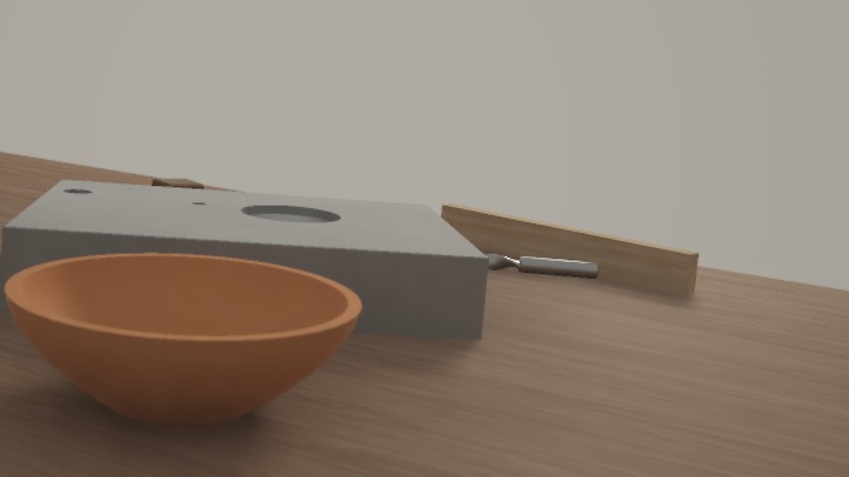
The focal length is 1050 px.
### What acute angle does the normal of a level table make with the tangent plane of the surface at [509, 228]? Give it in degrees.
0

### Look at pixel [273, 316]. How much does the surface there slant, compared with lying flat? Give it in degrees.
49

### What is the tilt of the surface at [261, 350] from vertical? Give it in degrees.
16

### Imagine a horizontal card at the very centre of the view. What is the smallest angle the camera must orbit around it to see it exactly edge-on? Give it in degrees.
10

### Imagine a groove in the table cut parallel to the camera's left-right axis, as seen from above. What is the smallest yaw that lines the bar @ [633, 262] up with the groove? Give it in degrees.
38

